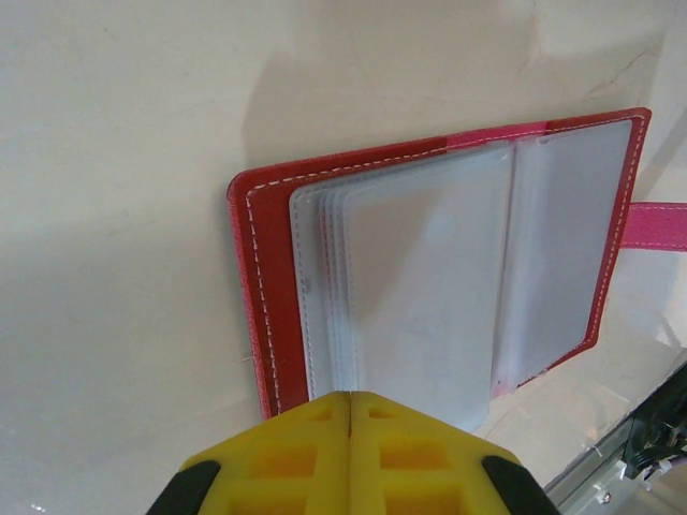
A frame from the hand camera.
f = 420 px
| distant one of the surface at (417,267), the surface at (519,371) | the surface at (519,371) |
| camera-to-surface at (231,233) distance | 8.6cm |
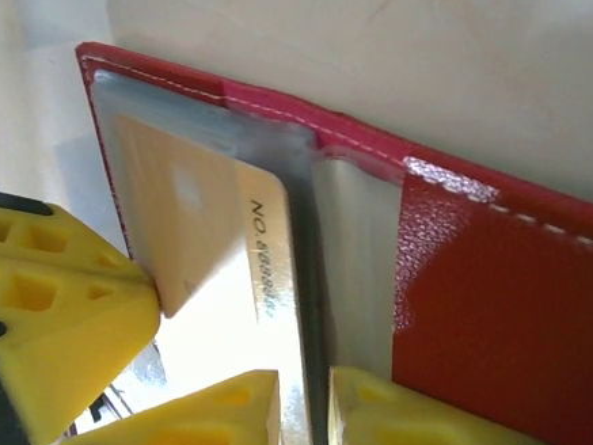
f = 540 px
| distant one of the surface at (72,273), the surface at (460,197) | the surface at (72,273) |
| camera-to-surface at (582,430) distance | 6.1cm |
